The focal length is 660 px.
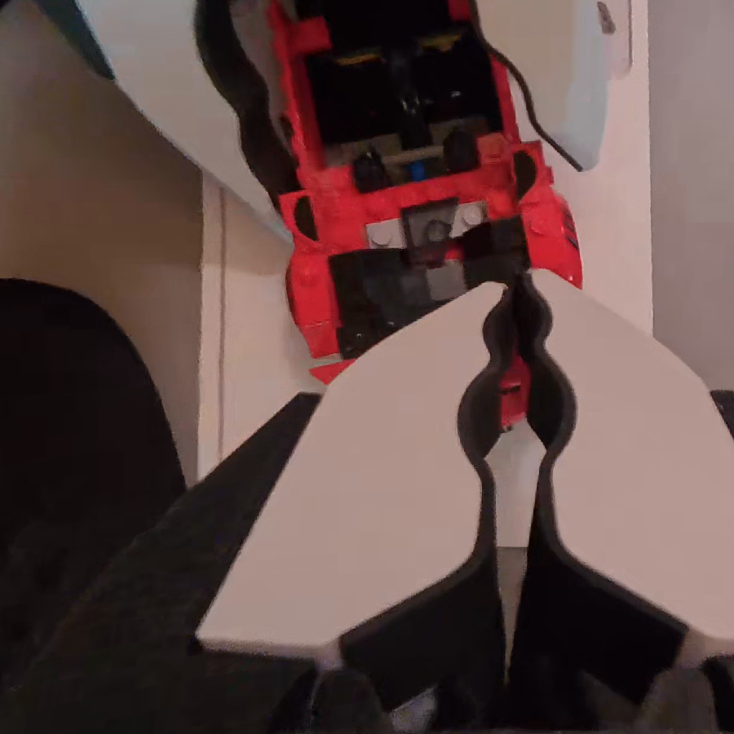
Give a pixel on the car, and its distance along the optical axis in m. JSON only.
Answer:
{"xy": [415, 196], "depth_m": 0.165}

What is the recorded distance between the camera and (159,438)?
20.3 centimetres

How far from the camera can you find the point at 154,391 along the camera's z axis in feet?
0.685

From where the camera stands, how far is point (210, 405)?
20.3 cm

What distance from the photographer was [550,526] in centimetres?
7.3
